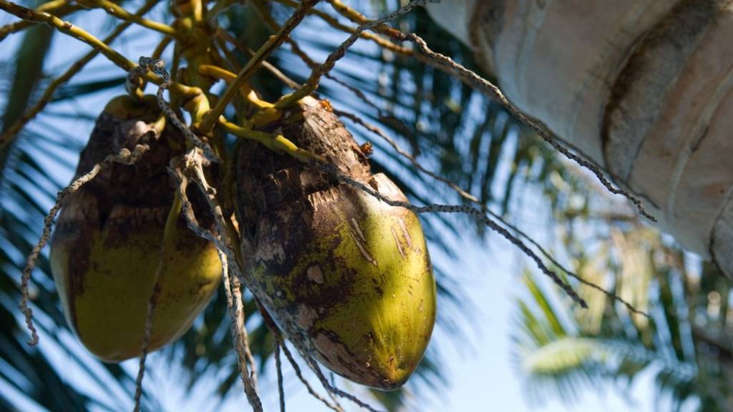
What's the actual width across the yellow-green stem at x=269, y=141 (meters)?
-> 0.012m.
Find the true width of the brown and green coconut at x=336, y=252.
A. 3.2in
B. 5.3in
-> B
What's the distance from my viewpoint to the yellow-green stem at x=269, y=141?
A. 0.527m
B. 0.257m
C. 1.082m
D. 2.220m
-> C
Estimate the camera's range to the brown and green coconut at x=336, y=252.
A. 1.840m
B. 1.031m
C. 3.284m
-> B
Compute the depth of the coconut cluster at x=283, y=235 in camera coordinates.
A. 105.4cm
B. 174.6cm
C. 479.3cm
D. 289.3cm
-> A
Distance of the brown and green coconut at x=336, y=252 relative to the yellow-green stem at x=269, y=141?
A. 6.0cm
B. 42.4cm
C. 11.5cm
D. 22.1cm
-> C
